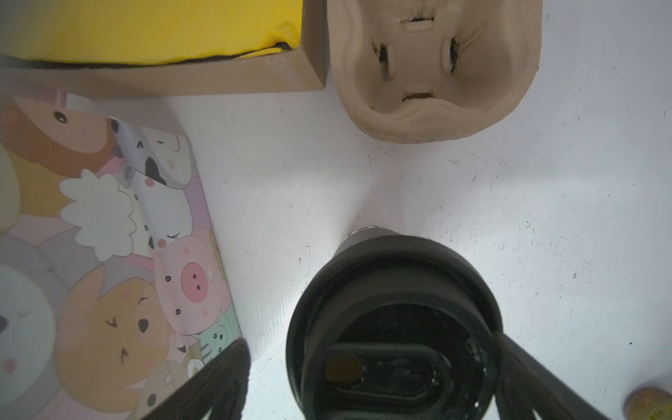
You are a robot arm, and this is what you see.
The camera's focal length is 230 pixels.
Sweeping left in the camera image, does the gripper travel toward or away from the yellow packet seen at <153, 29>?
Toward.
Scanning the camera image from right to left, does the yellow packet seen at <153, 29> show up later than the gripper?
Yes.
